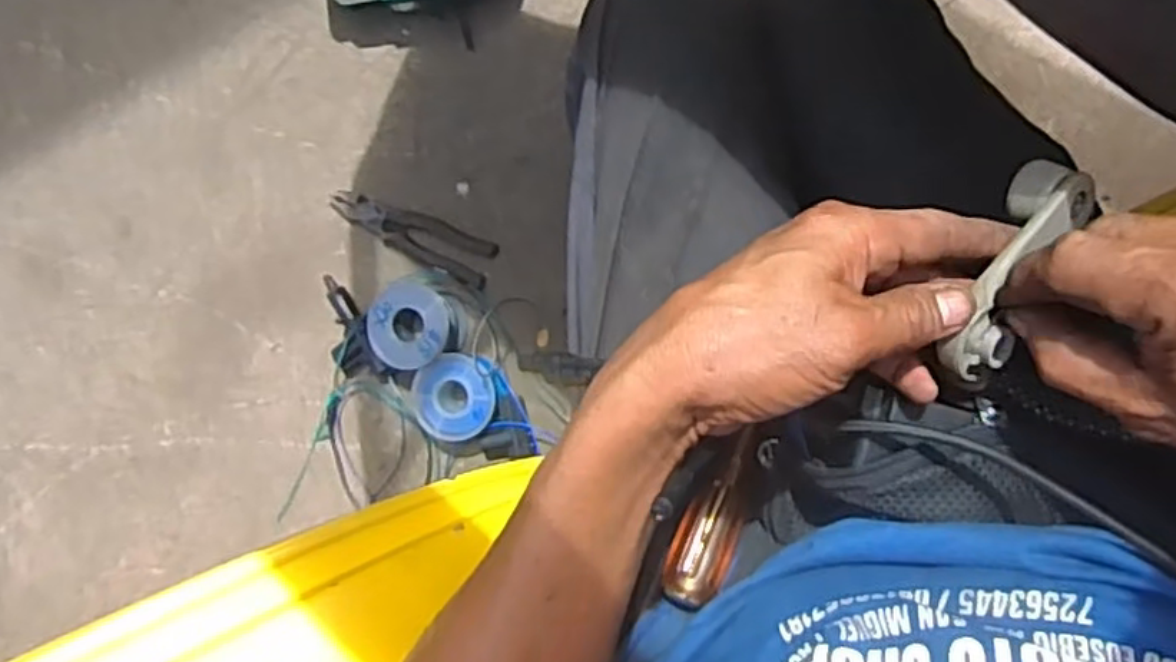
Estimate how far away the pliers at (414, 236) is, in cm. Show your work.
Edges: (330, 203), (486, 275)
Actual size parallel to the image plane ≈ 20.7 cm
Apparent size = √((486 − 330)² + (275 − 203)²) = 172 px
Focal length ≈ 900 px
Depth = focal length × actual size ÷ apparent size = 900 × 20.7 ÷ 172 = 108.3 cm
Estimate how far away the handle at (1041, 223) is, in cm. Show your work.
Edges: (1077, 171), (948, 378)
Actual size parallel to the image plane ≈ 9.9 cm
Apparent size = √((1077 − 948)² + (378 − 171)²) = 244 px
Depth = focal length × actual size ÷ apparent size = 900 × 9.9 ÷ 244 = 36.5 cm
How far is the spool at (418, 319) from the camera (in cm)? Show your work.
Edges: (411, 276), (411, 374)
Actual size parallel to the image plane ≈ 11.5 cm
Apparent size = 374 − 276 = 98 px
Depth = focal length × actual size ÷ apparent size = 900 × 11.5 ÷ 98 = 105.6 cm
